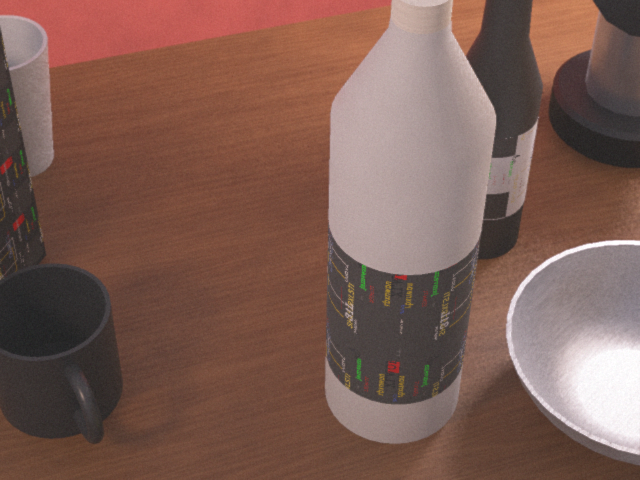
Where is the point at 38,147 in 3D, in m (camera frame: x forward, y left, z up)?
(0.969, 0.215, 0.071)

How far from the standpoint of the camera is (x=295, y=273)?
914mm

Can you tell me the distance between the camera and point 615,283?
2.852ft

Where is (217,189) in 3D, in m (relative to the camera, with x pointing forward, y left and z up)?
(0.977, 0.079, 0.039)

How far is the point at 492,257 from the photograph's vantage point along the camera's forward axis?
0.926 meters

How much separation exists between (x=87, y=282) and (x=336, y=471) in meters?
0.198

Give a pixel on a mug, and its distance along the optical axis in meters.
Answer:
(54,326), 0.849 meters

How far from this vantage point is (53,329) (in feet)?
2.791

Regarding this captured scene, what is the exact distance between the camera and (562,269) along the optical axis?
85.5 centimetres

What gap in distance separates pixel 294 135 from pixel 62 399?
1.092 feet

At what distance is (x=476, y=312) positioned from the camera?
889 mm

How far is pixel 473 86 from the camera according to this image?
652 mm

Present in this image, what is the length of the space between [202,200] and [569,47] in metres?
0.368

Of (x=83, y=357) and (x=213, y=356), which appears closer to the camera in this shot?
(x=83, y=357)

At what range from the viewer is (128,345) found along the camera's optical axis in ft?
2.836

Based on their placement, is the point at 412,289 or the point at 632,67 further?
the point at 632,67

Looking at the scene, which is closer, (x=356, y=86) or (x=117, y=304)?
(x=356, y=86)

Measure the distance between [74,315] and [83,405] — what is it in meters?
0.105
